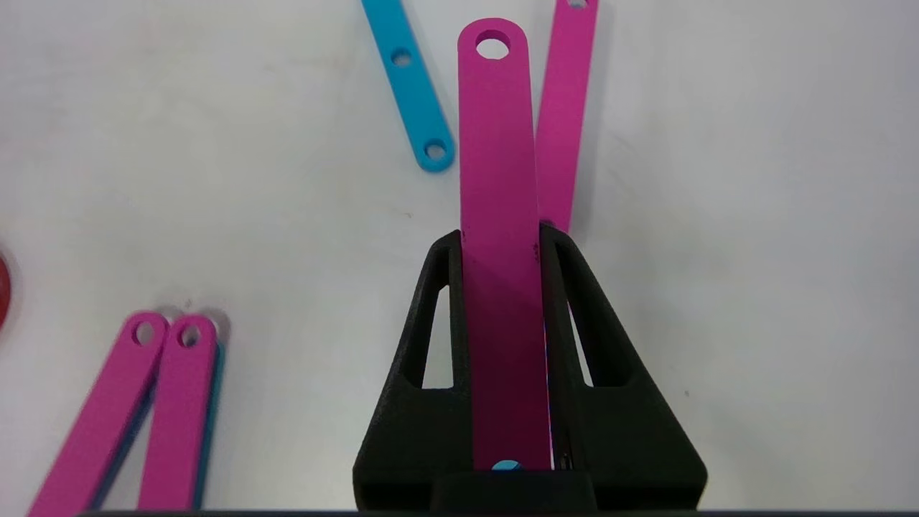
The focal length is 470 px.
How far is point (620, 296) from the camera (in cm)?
19.7
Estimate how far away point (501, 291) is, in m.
0.12
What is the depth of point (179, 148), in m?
0.22
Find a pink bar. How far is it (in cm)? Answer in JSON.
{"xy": [498, 143], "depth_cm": 12.6}
